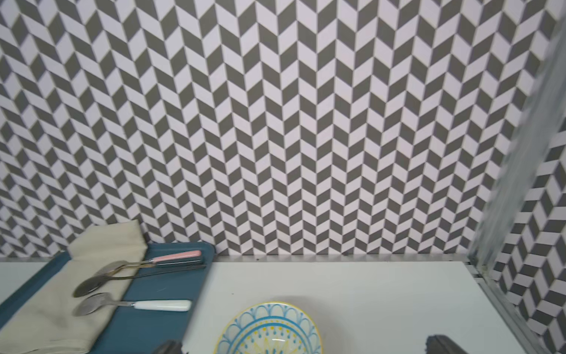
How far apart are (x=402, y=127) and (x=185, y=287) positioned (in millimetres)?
423

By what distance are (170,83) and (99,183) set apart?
22.7cm

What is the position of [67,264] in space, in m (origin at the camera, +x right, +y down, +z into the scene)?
(-0.391, 0.149, 0.434)

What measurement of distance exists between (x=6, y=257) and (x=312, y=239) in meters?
0.640

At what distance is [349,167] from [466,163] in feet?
0.629

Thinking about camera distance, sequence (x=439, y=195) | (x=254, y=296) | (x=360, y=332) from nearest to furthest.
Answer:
(x=360, y=332), (x=254, y=296), (x=439, y=195)

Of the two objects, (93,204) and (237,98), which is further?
(93,204)

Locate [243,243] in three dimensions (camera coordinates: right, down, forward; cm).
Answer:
(-7.9, 12.6, 48.7)

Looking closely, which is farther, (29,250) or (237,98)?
(29,250)

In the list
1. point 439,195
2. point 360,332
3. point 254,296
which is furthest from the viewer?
point 439,195

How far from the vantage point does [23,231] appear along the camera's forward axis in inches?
19.07

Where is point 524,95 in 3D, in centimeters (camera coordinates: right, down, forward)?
(35.4, -11.0, 38.3)

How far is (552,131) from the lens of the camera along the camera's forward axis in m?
0.381

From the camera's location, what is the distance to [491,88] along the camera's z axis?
380 mm

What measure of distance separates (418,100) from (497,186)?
21.7cm

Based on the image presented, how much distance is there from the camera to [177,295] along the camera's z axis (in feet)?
1.257

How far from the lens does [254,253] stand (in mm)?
494

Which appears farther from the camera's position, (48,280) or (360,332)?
(48,280)

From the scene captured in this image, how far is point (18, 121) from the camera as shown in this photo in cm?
40.6

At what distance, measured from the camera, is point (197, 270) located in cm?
42.8

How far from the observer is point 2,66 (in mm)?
374

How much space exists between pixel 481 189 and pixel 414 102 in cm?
20.4

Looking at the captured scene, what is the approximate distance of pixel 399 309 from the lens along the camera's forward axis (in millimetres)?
374
